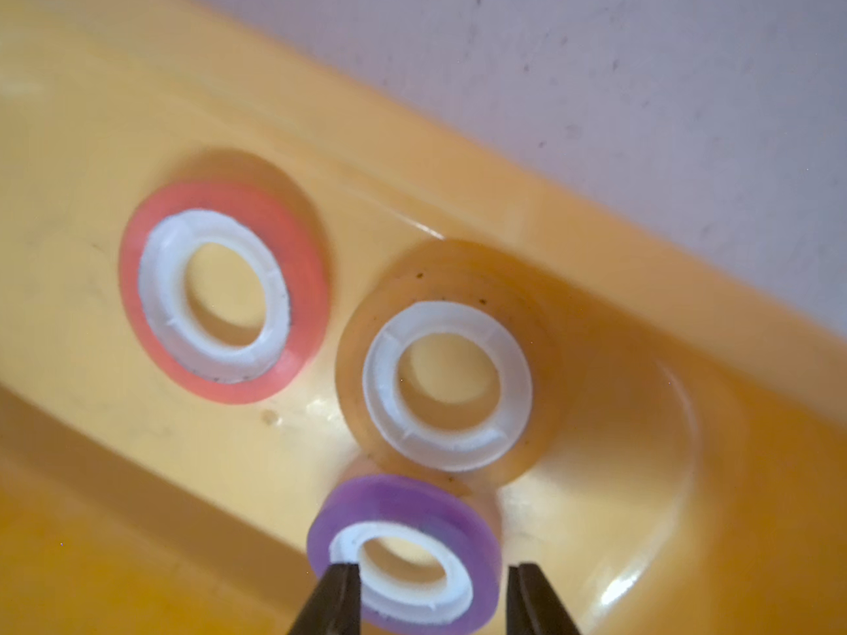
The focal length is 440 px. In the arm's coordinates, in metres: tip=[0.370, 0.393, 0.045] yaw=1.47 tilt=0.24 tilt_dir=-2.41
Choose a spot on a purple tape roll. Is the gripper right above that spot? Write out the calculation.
Purple tape roll: pixel (381, 505)
Going straight down, the gripper lands at: (459, 544)
Error right in the picture: about -0.019 m
Error up in the picture: about 0.008 m
Picture right, in the arm's axes = (cos(yaw), sin(yaw)) = (cos(1.47), sin(1.47)) = (0.101, 0.995)
Picture up, in the arm's axes = (-sin(yaw), cos(yaw)) = (-0.995, 0.101)
Move = error right * picture right + error up * picture up = -0.019 * (0.101, 0.995) + 0.008 * (-0.995, 0.101) = (-0.010, -0.018) m
Goal = tip + move = (0.370, 0.393) + (-0.010, -0.018) = (0.360, 0.375) m
Distance to move = sqrt((-0.010)^2 + (-0.018)^2) = 0.021 m
Lined up (within 0.02 m)? 0.021 >= 0.02, so no
